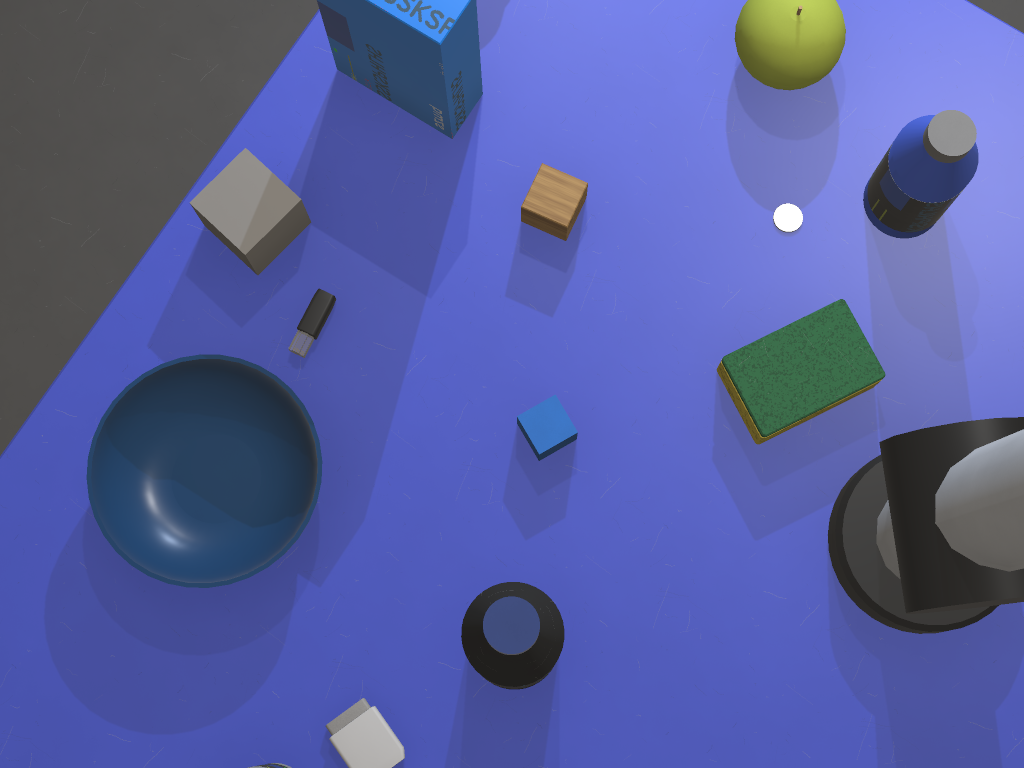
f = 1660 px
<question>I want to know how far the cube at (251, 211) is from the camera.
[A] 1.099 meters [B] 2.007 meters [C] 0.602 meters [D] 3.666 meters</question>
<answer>A</answer>
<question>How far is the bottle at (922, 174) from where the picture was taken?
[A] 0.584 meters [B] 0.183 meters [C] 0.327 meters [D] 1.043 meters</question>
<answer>D</answer>
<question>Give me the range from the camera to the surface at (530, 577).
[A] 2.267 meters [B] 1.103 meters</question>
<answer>B</answer>
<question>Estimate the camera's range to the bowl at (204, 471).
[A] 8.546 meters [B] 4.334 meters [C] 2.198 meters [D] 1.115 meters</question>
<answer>D</answer>
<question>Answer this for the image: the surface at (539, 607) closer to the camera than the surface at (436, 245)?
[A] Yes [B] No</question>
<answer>A</answer>
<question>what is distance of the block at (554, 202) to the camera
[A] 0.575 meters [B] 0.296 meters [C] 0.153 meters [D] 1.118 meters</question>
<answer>D</answer>
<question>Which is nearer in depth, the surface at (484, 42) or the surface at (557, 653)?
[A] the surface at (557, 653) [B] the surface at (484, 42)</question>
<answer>A</answer>
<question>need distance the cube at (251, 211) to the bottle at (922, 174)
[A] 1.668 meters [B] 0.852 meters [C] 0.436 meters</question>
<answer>C</answer>
